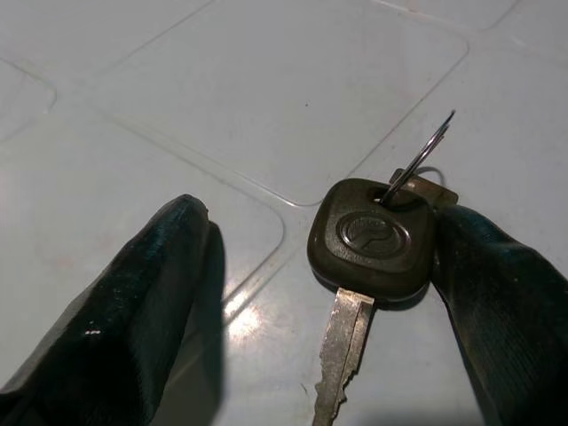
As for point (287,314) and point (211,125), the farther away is point (211,125).
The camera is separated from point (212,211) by 11.4 centimeters.
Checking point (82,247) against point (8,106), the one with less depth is point (82,247).
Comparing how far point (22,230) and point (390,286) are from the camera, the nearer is point (390,286).
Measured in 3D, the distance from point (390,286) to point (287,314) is 2.8 centimeters.
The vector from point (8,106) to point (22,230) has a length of 6.3 centimeters.
